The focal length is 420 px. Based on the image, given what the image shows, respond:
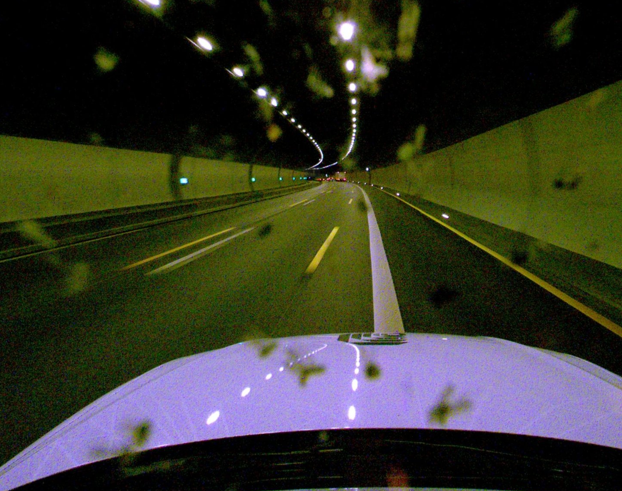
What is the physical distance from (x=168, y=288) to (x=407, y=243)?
5434 mm

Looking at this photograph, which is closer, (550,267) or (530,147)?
(550,267)

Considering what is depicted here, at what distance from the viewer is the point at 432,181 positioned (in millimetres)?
25399

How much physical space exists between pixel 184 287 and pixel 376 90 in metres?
20.4

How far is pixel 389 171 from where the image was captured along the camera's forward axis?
56869 millimetres

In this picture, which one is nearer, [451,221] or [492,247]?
[492,247]

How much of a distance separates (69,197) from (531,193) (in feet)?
59.2

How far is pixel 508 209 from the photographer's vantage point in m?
11.7

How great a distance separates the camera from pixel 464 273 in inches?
258

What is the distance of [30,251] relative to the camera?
982 centimetres

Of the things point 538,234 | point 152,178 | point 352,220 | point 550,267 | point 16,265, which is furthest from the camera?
point 152,178

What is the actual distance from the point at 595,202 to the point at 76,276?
29.7 feet

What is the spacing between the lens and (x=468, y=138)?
1524 centimetres

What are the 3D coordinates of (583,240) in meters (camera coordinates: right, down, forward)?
(5.20, -0.05, 7.44)

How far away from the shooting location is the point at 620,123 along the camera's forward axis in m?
6.03

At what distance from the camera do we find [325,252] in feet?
29.1

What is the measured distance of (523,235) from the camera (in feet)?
32.9

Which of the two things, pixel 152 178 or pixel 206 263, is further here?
pixel 152 178

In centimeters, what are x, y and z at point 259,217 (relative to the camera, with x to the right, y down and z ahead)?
(-197, -117, 1732)

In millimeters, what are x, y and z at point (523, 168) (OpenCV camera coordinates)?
(5781, -1990, 10524)

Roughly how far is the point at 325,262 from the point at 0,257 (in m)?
6.34

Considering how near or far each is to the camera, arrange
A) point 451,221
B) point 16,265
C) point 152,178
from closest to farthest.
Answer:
point 16,265 → point 451,221 → point 152,178

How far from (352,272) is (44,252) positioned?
687 cm
